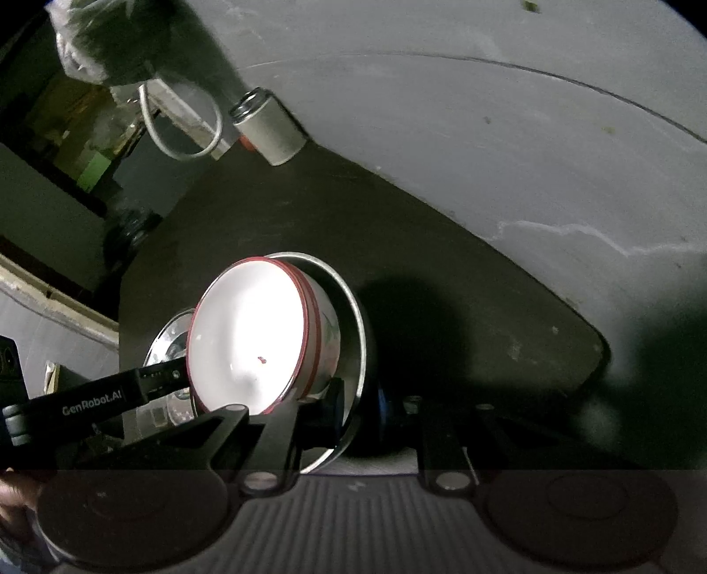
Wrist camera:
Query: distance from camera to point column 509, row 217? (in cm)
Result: It's roughly 15.2 cm from the lens.
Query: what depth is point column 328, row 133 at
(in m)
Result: Close to 0.307 m.
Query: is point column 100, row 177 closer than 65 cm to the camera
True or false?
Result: false
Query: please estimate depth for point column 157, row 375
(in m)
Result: Depth: 0.186 m.
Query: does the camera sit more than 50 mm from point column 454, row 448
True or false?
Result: true
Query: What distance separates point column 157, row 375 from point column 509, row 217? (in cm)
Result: They're about 23.6 cm apart.
